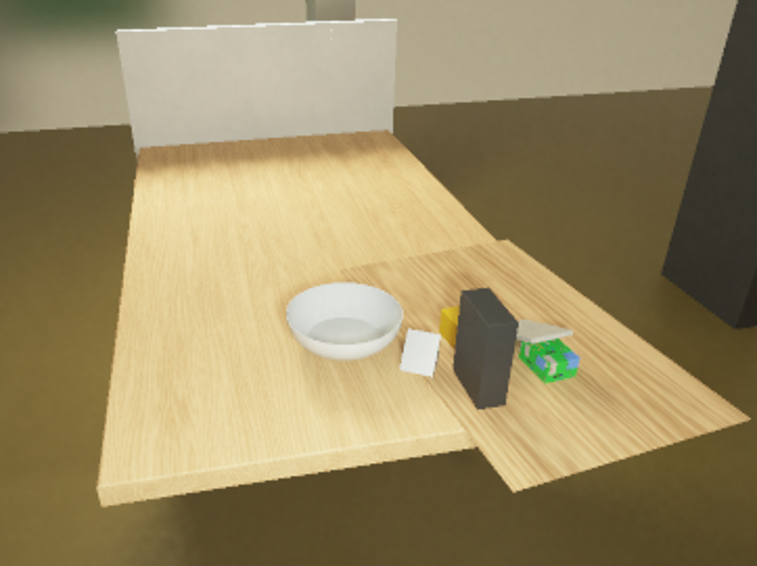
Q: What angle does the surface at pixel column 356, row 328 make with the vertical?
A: 88°
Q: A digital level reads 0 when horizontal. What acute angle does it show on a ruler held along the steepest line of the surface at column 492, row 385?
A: 90°
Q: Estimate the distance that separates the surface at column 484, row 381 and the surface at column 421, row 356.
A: 10.0 cm
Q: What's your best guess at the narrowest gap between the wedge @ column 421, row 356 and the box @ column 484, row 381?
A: 2.0 cm
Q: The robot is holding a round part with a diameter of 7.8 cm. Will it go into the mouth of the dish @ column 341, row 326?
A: yes
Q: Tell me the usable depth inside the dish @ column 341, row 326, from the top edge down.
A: 4.0 cm
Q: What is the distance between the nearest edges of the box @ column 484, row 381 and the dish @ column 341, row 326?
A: 7.2 cm
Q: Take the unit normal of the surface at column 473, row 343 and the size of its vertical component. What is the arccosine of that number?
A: 90°
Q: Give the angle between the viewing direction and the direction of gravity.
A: 60°
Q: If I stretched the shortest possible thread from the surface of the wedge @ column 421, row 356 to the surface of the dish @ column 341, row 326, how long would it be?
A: 1.1 cm
